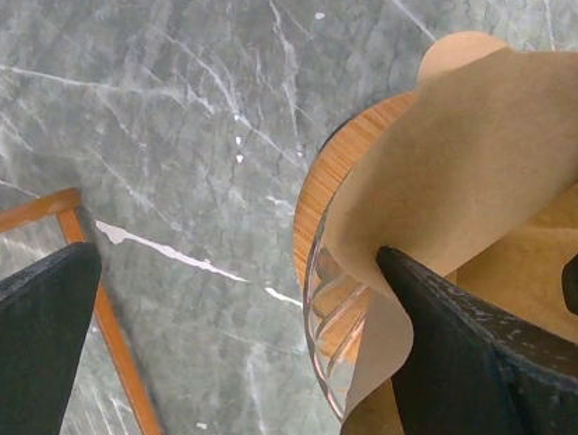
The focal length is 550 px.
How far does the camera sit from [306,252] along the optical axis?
183 mm

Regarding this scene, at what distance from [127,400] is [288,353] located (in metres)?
0.110

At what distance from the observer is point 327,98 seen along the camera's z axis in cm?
31.4

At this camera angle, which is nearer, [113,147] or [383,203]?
[383,203]

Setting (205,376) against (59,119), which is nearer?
(59,119)

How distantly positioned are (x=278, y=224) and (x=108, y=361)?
14.3 cm

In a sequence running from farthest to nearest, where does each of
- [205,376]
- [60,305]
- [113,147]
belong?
[205,376] > [113,147] > [60,305]

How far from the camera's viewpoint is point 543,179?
5.33 inches

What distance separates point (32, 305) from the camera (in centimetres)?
11.5

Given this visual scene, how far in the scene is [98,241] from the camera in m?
0.337

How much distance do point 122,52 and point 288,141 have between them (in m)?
0.112

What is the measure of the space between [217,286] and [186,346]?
45 mm

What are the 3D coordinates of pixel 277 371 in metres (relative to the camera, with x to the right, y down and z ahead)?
(-0.008, 0.095, 0.346)

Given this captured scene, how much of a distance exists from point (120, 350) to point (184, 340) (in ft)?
0.138

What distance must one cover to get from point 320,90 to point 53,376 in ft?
0.748

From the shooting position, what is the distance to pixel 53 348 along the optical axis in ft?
0.421

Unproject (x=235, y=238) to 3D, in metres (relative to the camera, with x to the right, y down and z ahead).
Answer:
(-0.033, 0.012, 0.332)

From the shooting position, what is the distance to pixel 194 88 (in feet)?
1.041

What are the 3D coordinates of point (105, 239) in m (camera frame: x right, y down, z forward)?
(-0.115, 0.014, 0.336)

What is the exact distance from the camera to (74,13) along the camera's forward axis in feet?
1.026

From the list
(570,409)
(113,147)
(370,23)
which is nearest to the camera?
(570,409)

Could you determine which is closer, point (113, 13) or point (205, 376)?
point (113, 13)

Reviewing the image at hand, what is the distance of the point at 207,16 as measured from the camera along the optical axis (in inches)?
12.18
